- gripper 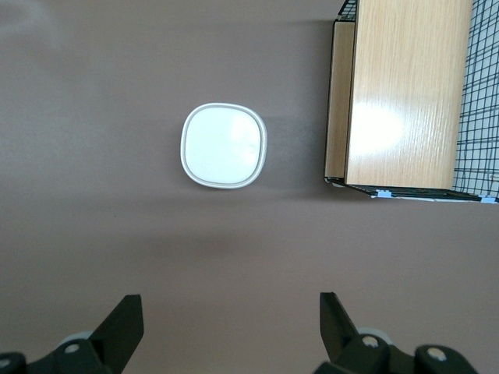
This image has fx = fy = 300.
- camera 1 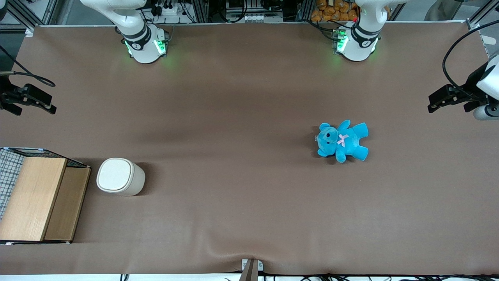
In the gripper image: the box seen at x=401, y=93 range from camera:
42 cm.
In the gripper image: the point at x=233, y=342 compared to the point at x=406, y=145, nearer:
The point at x=406, y=145.
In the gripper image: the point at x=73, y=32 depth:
58 cm.
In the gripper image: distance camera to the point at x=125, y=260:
62 cm.
